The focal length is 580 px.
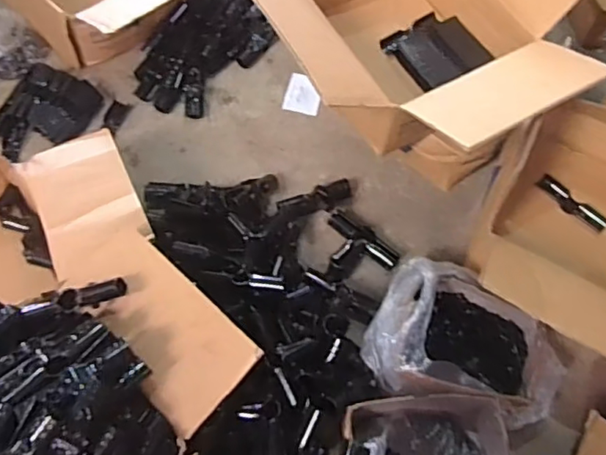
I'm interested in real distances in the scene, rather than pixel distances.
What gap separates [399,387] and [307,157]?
0.45m

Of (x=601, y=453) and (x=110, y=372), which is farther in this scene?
(x=601, y=453)

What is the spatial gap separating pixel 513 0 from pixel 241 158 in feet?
1.71

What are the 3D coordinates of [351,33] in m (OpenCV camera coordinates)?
(0.085, -0.342, 1.013)

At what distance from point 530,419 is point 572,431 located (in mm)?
106

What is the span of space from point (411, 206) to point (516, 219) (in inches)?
6.97

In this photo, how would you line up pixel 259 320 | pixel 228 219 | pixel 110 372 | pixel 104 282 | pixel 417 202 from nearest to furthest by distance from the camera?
pixel 110 372, pixel 104 282, pixel 259 320, pixel 228 219, pixel 417 202

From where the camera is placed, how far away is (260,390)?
77.1 centimetres

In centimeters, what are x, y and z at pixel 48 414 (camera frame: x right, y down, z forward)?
(-26.0, 19.0, 60.5)

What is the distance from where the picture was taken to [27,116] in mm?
1050

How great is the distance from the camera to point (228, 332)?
729 mm

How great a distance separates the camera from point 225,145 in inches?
41.82

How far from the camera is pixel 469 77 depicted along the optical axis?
846 mm

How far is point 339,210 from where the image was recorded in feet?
3.19

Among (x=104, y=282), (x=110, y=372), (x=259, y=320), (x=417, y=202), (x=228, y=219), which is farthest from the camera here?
(x=417, y=202)

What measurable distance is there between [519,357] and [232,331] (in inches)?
16.94

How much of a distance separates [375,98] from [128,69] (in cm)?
57.3

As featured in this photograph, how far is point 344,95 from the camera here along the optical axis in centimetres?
73.3

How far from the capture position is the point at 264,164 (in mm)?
1053

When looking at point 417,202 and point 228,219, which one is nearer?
point 228,219

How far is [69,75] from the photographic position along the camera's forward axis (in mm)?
1097

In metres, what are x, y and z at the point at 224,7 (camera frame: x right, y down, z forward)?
(-0.155, -0.434, 1.136)

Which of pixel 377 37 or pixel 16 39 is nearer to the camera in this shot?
pixel 377 37
